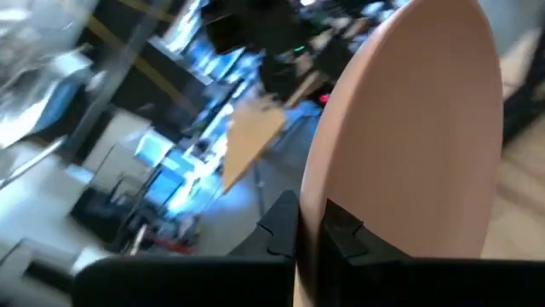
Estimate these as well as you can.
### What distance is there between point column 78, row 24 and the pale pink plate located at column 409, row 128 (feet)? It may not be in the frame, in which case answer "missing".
14.3 ft

